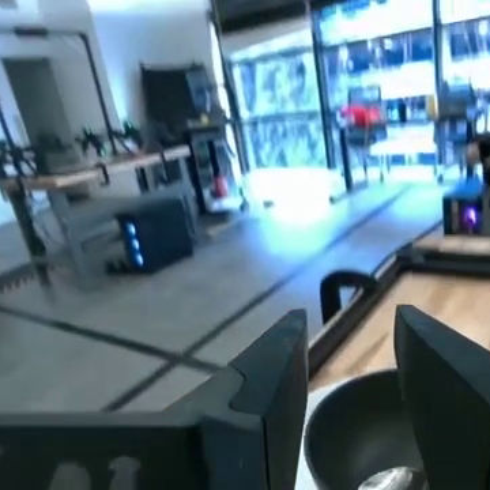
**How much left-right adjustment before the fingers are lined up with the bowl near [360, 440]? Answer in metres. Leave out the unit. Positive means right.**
+0.03

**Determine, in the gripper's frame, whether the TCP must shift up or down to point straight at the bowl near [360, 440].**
down

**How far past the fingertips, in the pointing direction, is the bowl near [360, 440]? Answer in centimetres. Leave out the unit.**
18

